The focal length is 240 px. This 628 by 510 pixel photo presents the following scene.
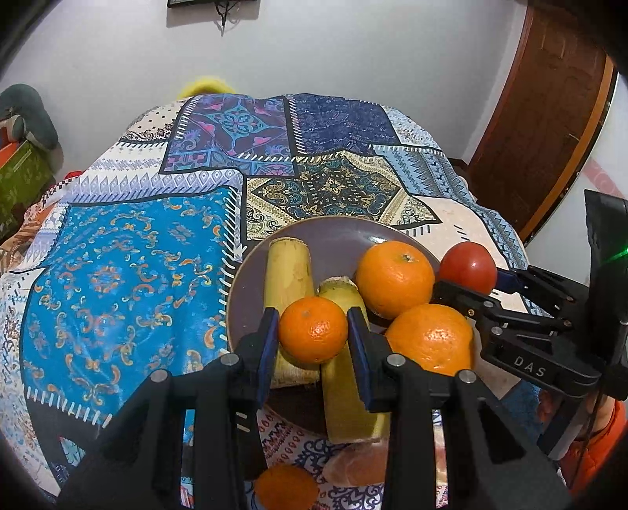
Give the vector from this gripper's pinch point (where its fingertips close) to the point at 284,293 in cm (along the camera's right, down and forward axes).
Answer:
(-1.9, -0.9, 2.0)

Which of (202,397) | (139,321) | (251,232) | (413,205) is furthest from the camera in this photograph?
(413,205)

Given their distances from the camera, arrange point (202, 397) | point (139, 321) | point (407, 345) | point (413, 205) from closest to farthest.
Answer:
point (202, 397) < point (407, 345) < point (139, 321) < point (413, 205)

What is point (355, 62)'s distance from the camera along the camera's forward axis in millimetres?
968

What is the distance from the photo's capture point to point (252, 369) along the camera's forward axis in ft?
0.235

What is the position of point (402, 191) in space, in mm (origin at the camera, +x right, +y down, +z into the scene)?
(131, -91, 335)

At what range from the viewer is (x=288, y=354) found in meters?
0.113

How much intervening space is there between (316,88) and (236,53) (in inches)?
18.21

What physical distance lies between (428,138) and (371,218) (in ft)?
1.060

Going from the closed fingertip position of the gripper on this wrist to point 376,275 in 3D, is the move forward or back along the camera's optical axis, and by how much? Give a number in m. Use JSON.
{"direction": "forward", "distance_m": 0.035}

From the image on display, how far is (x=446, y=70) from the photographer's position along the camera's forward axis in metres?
1.069

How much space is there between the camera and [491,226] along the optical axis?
29.9 cm

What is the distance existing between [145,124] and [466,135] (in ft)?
7.271

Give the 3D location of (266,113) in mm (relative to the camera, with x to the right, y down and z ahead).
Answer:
(-90, -260, 392)

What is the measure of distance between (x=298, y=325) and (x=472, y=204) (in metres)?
0.407

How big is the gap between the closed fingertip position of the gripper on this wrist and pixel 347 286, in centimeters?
4.6

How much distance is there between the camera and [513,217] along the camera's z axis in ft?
4.596

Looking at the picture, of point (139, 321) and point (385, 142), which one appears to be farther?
point (385, 142)

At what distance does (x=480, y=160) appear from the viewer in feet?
5.346

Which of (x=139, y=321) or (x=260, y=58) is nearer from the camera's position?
(x=139, y=321)

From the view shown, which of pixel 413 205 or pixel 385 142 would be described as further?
pixel 385 142

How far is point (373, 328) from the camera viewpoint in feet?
0.588

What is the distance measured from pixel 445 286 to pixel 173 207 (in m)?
0.277

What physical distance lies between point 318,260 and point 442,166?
0.361 metres

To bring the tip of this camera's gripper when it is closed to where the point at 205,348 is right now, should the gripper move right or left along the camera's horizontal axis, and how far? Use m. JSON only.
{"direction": "left", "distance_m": 0.074}

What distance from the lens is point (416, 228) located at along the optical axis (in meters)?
0.268

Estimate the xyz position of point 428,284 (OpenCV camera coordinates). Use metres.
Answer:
(0.084, 0.023, 0.164)
